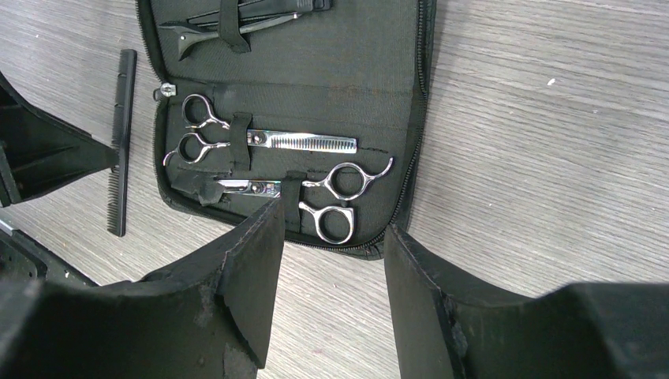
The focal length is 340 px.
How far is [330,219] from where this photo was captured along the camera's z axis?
0.756 feet

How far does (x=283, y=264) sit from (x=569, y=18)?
0.231 meters

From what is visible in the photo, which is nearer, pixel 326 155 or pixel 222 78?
pixel 326 155

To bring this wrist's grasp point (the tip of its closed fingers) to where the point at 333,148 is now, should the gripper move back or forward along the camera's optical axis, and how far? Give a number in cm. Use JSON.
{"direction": "forward", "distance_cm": 7.5}

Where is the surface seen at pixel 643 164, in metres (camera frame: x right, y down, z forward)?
(0.154, -0.013, 0.170)

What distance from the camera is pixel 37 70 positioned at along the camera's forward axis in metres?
0.351

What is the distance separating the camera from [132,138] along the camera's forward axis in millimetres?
307

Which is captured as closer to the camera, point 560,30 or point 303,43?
point 560,30

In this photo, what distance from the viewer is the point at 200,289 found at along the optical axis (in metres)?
0.068

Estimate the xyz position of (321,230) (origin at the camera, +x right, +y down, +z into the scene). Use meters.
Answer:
(-0.010, 0.027, 0.231)

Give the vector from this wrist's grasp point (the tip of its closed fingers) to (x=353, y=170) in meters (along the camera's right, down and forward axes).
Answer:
(0.014, -0.030, 0.072)

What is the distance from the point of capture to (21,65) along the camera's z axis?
36.0cm

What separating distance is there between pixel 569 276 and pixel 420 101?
0.129m

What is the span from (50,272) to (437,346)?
1.515 feet

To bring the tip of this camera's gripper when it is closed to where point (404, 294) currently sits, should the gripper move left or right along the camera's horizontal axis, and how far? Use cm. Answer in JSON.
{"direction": "right", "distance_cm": 2.3}

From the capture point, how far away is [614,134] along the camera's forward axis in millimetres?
173

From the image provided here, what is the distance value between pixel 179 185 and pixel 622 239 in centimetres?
29.6

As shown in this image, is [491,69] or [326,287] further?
[326,287]

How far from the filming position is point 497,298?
0.222ft

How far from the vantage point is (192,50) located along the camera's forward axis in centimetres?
24.9

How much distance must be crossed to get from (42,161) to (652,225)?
1.216 ft

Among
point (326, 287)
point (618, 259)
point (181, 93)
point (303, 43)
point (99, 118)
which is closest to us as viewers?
point (618, 259)

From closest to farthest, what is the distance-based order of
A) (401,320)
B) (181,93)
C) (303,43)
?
(401,320) → (303,43) → (181,93)

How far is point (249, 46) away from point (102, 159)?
155mm

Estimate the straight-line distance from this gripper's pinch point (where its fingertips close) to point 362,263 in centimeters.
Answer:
9.2

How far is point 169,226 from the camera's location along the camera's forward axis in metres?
0.299

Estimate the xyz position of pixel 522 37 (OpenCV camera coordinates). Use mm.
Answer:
(102, -84, 185)
